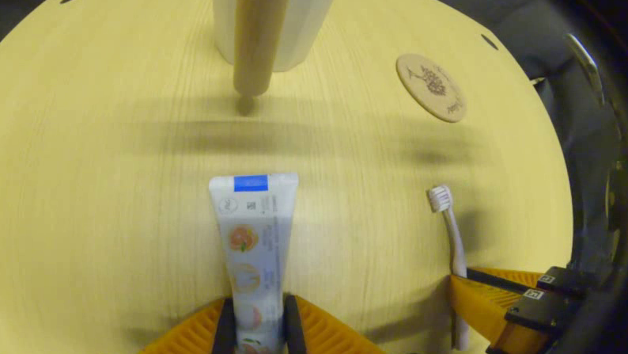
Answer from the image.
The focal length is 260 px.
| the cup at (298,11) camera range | 12.2 cm |
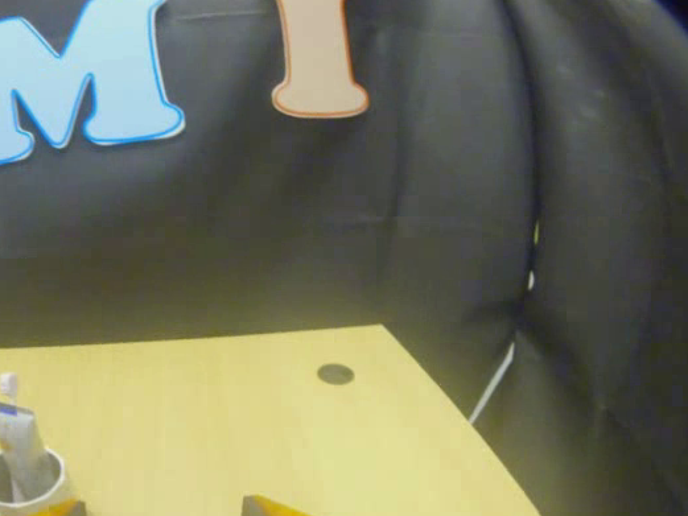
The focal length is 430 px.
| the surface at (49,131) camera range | 50.5 cm |
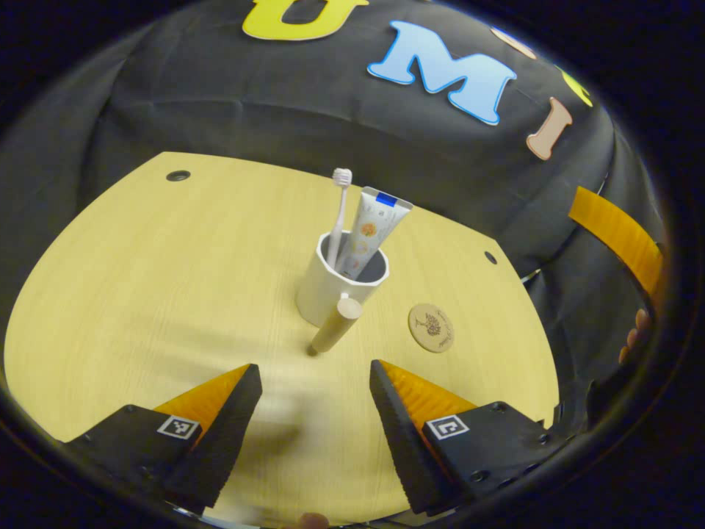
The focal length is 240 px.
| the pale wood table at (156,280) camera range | 23.4 cm |
